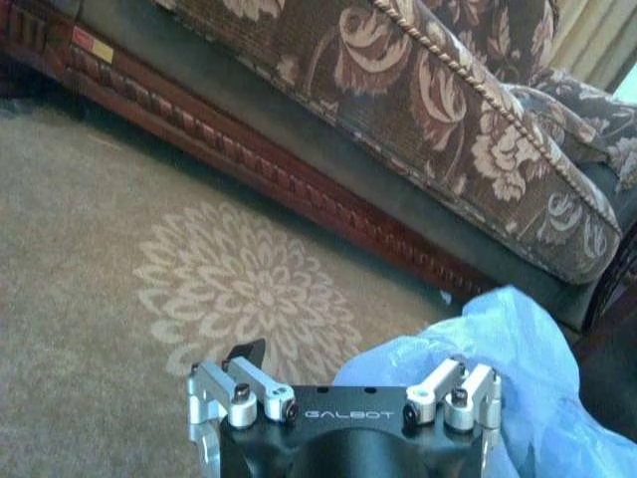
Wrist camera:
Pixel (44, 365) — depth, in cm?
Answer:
35 centimetres
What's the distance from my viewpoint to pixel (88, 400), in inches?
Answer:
14 inches
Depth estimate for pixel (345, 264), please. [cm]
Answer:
87 centimetres
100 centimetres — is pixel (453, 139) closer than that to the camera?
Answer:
yes
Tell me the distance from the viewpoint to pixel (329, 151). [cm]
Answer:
68 centimetres
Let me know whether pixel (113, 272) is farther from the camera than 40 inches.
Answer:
no
